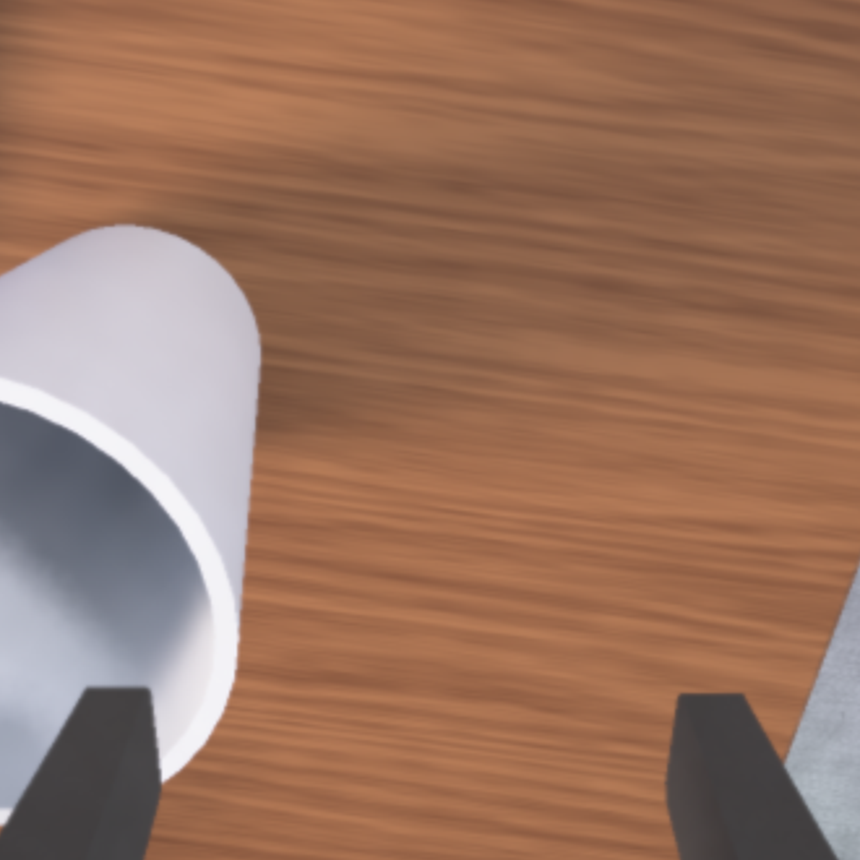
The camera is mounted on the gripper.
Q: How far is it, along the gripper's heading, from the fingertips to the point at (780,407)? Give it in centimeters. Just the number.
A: 11.9
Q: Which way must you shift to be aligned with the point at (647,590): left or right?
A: right
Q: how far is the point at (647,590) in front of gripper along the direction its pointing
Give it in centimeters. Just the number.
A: 11.9
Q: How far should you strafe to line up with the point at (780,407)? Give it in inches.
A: right by 3.0
